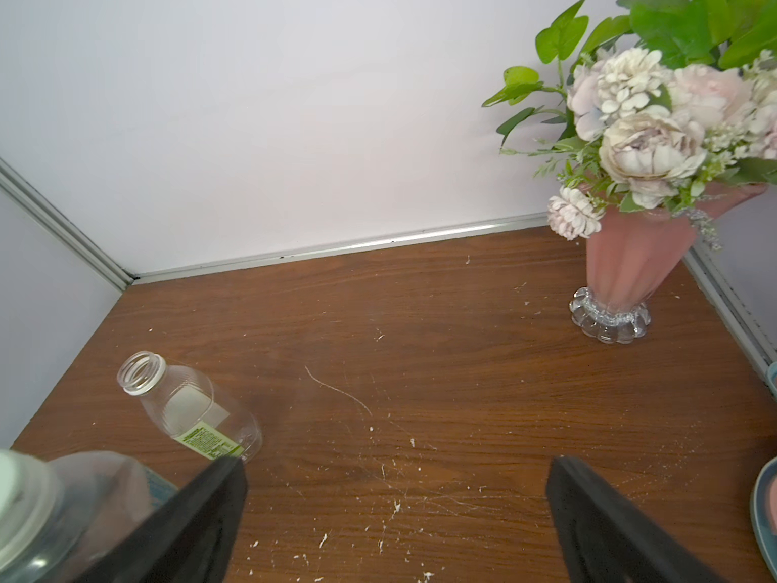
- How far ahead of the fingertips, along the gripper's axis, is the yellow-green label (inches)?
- Approximately 8.5 in.
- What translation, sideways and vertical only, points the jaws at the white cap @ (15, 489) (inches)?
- Approximately 5.9 in to the left and 1.7 in down.
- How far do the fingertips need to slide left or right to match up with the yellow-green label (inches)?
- Estimate: 8.5 in to the left.
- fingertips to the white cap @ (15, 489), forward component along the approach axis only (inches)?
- 1.0 in or so.
